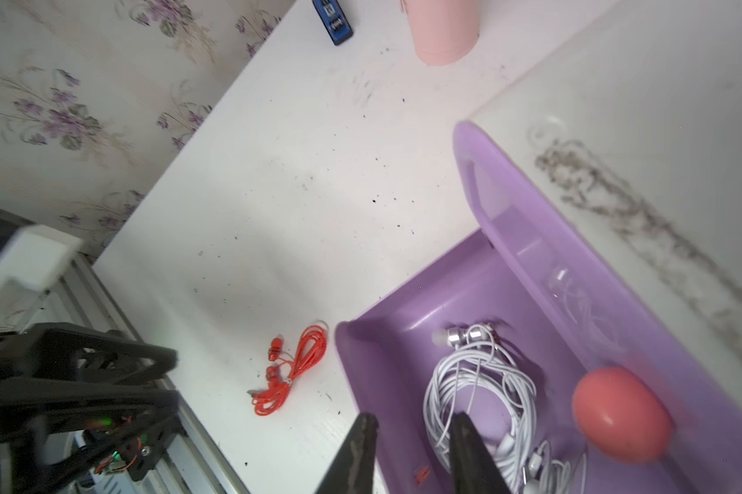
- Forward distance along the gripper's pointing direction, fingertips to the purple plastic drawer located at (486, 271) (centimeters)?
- 12.7 centimetres
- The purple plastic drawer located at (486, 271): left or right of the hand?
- Right
